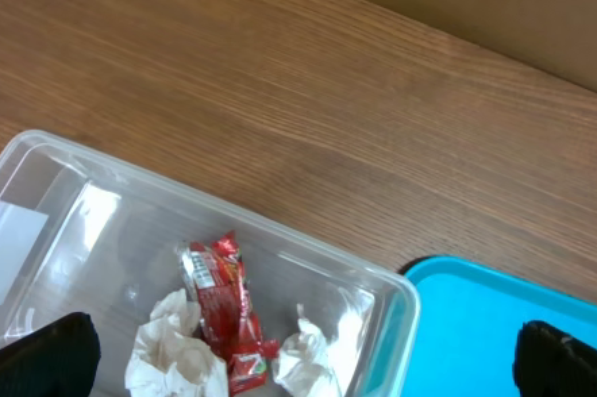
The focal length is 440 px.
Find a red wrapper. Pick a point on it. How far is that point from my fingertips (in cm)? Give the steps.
Where the fingertips would meet: pixel (303, 337), depth ≈ 9.5 cm
Red wrapper: pixel (215, 276), depth ≈ 36.0 cm
Forward = object depth − fingertip depth = 36.0 − 9.5 = 26.5 cm
Right of the fingertips ≈ -7.5 cm
Down from the fingertips ≈ 4.3 cm
Straight-line distance = √(forward² + right² + down²) = √(26.5² + (-7.5)² + 4.3²) = 27.9 cm
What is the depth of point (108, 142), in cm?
42.9
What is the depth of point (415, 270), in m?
0.390
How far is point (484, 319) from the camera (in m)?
0.387
